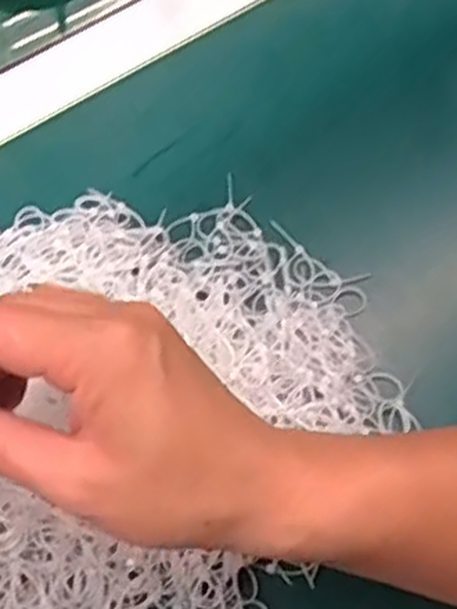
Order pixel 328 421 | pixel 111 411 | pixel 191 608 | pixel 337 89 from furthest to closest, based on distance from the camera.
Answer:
pixel 337 89
pixel 328 421
pixel 191 608
pixel 111 411

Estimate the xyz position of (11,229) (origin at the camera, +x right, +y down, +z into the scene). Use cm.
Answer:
(-10.9, -3.8, 42.0)

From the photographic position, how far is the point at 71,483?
0.27 metres

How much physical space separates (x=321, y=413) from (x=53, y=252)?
0.492 feet

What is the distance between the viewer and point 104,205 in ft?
1.42

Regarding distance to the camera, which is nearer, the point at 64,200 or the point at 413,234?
the point at 64,200

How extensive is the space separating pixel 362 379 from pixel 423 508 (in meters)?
0.11

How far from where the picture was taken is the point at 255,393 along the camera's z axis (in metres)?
0.38

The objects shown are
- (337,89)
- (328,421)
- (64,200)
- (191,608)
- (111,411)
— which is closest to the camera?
(111,411)

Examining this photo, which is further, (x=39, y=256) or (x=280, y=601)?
(x=39, y=256)

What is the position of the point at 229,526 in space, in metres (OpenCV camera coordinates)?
(0.000, 0.076, 0.283)

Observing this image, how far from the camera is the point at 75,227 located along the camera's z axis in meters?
0.42

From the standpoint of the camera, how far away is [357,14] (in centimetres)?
50.4

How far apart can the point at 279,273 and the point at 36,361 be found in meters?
0.18

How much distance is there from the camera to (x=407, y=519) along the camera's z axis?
29.9 cm

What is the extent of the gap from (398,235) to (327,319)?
182 mm

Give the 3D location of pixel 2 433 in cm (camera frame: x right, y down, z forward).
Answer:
(-7.8, 4.5, 28.5)

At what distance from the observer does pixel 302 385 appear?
15.38 inches

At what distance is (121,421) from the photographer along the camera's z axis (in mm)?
267

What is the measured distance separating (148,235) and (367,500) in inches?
7.35

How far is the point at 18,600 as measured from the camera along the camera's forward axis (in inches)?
13.41

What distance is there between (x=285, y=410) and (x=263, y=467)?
9.8 cm

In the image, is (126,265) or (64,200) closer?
(126,265)
